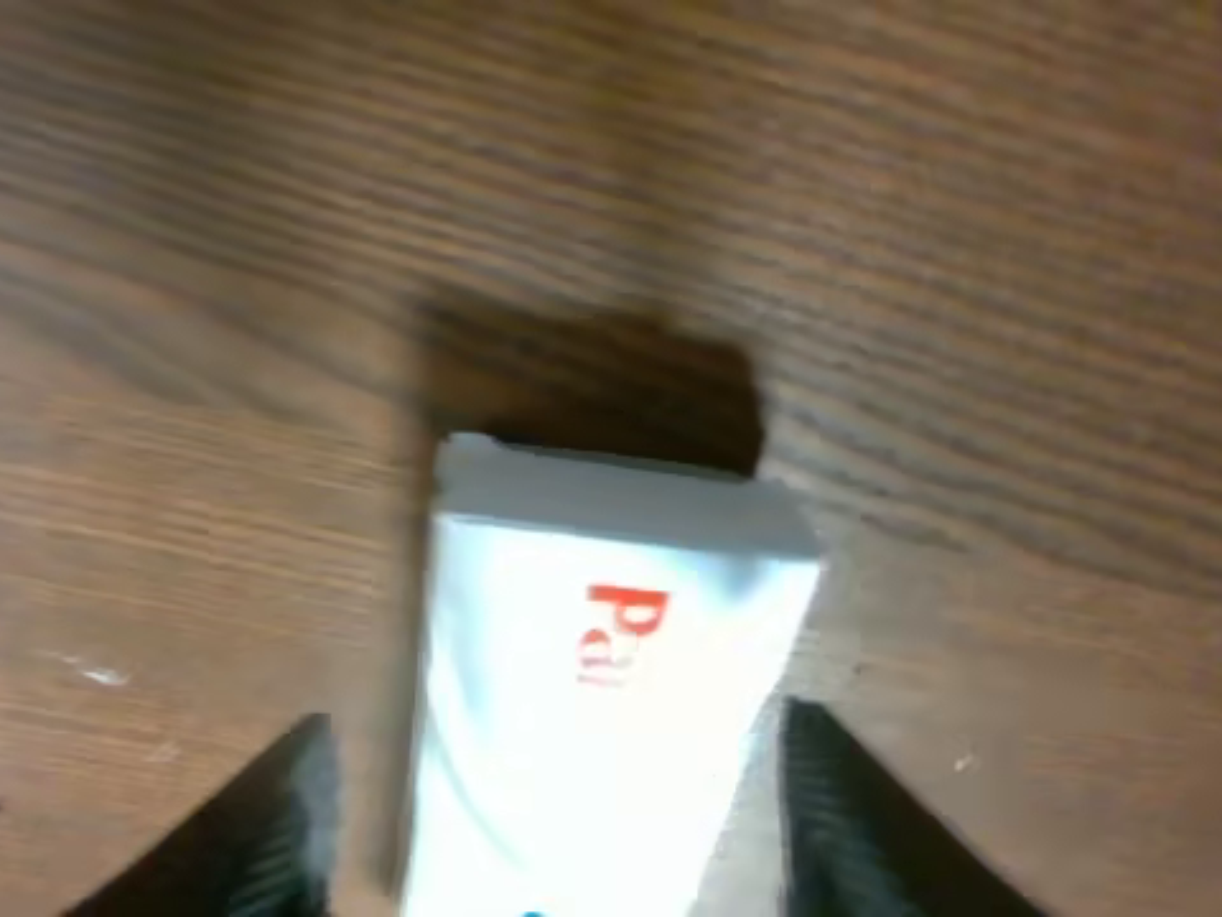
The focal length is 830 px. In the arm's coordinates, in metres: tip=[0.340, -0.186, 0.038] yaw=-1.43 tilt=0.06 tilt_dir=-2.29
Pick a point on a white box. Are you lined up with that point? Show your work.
White box: at (609, 666)
Spot straight below the gripper: (521, 656)
Gap right in the image: about 0.012 m
Gap up in the image: about -0.003 m
Image right, in the arm's axes = (cos(yaw), sin(yaw)) = (cos(-1.43), sin(-1.43)) = (0.140, -0.990)
Image up, in the arm's axes = (-sin(yaw), cos(yaw)) = (0.990, 0.140)
Move = gap right * image right + gap up * image up = 0.012 * (0.140, -0.990) + (-0.003) * (0.990, 0.140) = (-0.001, -0.012) m
New position = tip + move = (0.340, -0.186) + (-0.001, -0.012) = (0.339, -0.198) m
Distance to move = sqrt((-0.001)^2 + (-0.012)^2) = 0.012 m
Lined up (within 0.02 m)? 0.012 < 0.02, so yes
